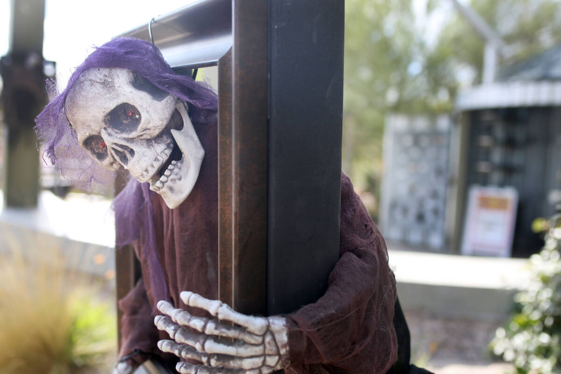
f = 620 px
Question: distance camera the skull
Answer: 76.0 centimeters

